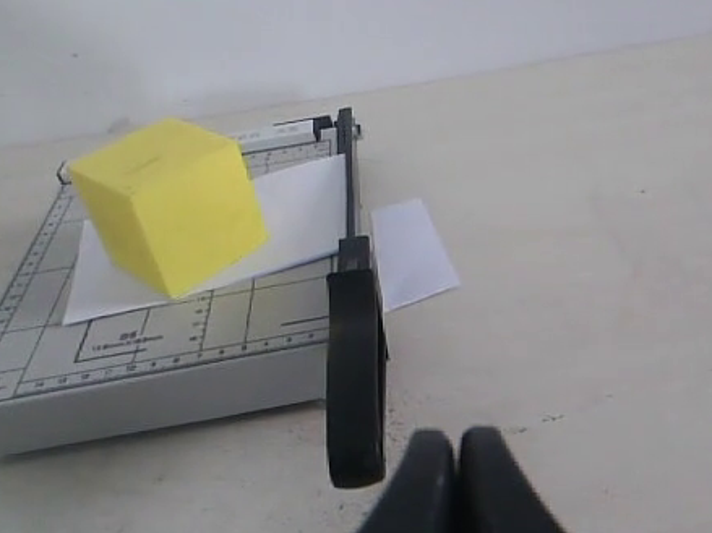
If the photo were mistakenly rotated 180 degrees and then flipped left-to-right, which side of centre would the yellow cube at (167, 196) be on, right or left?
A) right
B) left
B) left

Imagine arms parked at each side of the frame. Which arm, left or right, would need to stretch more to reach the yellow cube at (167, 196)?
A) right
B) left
A) right

